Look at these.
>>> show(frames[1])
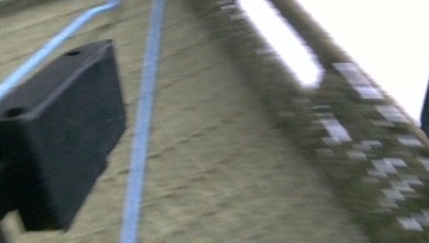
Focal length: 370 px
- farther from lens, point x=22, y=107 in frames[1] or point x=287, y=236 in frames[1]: point x=287, y=236 in frames[1]
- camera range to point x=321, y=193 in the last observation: 23.1 cm
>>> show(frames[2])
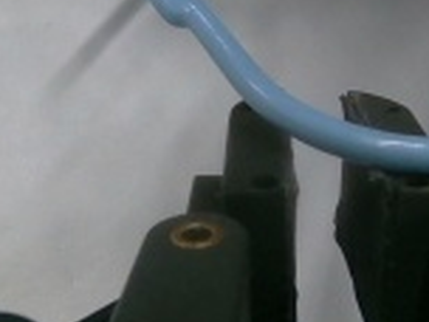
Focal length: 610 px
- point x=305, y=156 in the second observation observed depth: 14.3 cm
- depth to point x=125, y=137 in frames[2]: 13.8 cm
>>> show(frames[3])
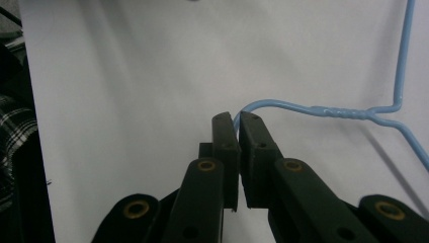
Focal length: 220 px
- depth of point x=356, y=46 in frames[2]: 16.7 cm
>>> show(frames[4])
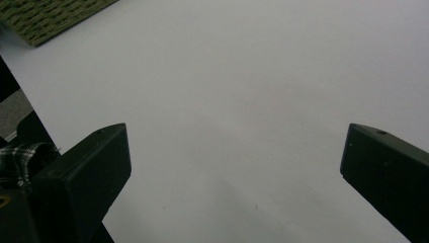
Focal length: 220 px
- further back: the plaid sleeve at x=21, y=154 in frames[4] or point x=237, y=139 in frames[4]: the plaid sleeve at x=21, y=154 in frames[4]
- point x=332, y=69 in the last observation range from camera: 23.7 cm
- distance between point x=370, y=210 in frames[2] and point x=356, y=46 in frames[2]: 9.2 cm
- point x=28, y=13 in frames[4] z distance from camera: 32.2 cm
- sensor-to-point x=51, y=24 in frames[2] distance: 15.0 cm
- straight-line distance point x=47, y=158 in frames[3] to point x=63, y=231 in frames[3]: 5.1 cm
